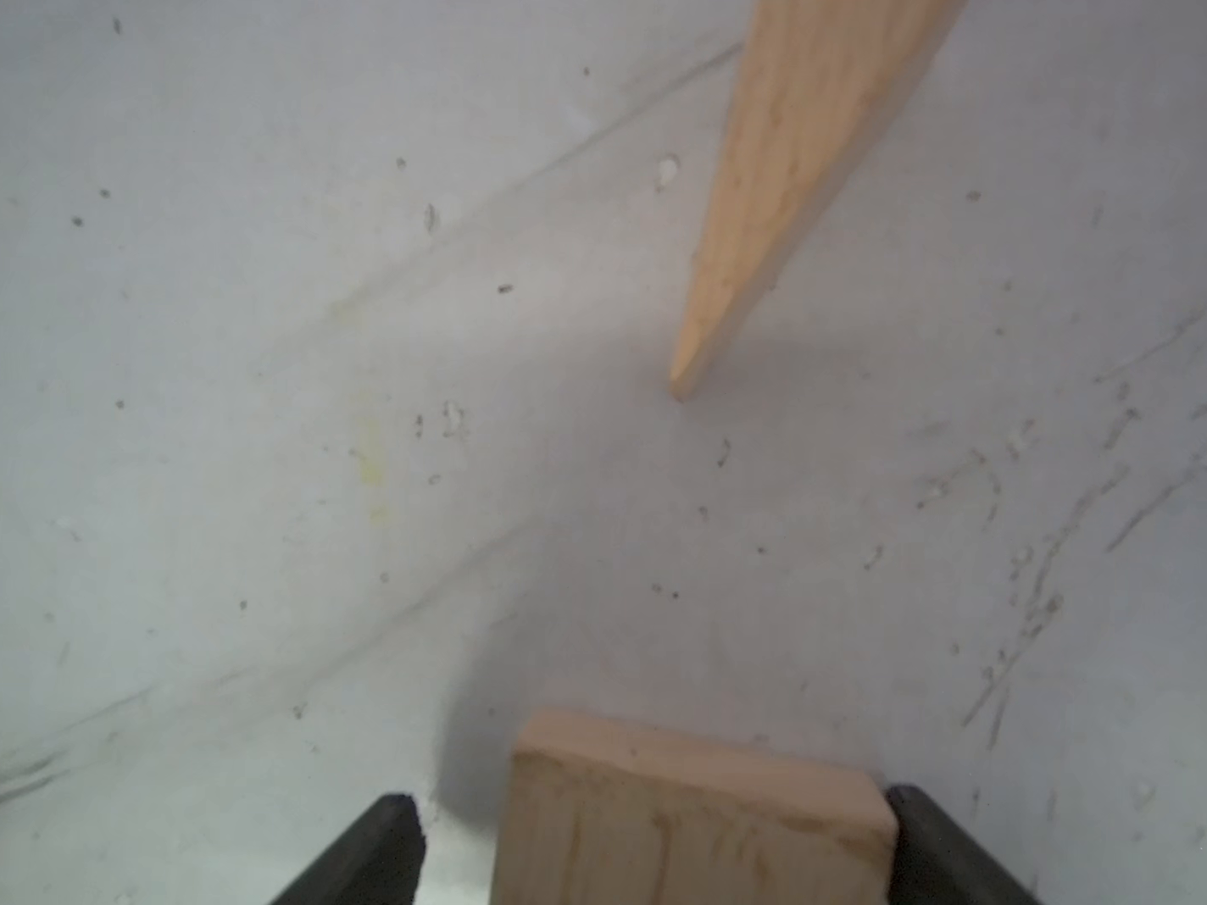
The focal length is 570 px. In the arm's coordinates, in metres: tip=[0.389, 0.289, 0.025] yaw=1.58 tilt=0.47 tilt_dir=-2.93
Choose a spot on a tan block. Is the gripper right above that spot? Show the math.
Tan block: at (686, 870)
Spot straight below the gripper: (648, 825)
Error right in the picture ≈ 0.007 m
Error up in the picture ≈ -0.005 m
Picture right, in the arm's axes = (cos(yaw), sin(yaw)) = (cos(1.58), sin(1.58)) = (-0.009, 1.000)
Picture up, in the arm's axes = (-sin(yaw), cos(yaw)) = (-1.000, -0.009)
Move = error right × picture right + error up × picture up = 0.007 × (-0.009, 1.000) + (-0.005) × (-1.000, -0.009) = (0.005, 0.007) m
Goal = tip + move = (0.389, 0.289) + (0.005, 0.007) = (0.394, 0.296) m
Length of the move = √(0.005² + 0.007²) = 0.009 m
Lined up (within 0.02 m)? 0.009 < 0.02, so yes
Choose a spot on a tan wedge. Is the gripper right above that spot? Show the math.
Tan wedge: at (789, 160)
Spot straight below the gripper: (648, 825)
Error right in the picture ≈ 0.022 m
Error up in the picture ≈ 0.100 m
Picture right, in the arm's axes = (cos(yaw), sin(yaw)) = (cos(1.58), sin(1.58)) = (-0.009, 1.000)
Picture up, in the arm's axes = (-sin(yaw), cos(yaw)) = (-1.000, -0.009)
Move = error right × picture right + error up × picture up = 0.022 × (-0.009, 1.000) + 0.100 × (-1.000, -0.009) = (-0.100, 0.021) m
Goal = tip + move = (0.389, 0.289) + (-0.100, 0.021) = (0.289, 0.310) m
Length of the move = √((-0.100)² + 0.021²) = 0.102 m
Lined up (within 0.02 m)? 0.102 ≥ 0.02, so no
